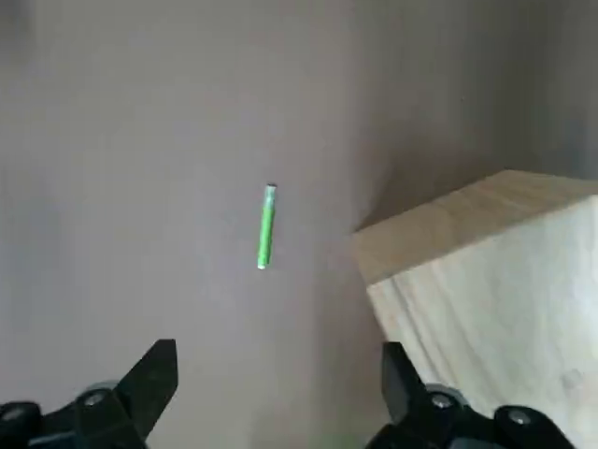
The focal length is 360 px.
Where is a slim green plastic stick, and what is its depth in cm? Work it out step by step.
Pixel: (264, 248)
Endpoints: (262, 269), (271, 184)
Size in the image = sqrt((271 - 262)**2 + (269 - 184)**2) = 85 px
Physical size ~ 13.6 cm
Depth = focal length * physical size / size in the image = 360 * 13.6 / 85 = 57.6 cm
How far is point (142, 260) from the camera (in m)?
0.59
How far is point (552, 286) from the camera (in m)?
0.35
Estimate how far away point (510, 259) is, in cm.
34.9
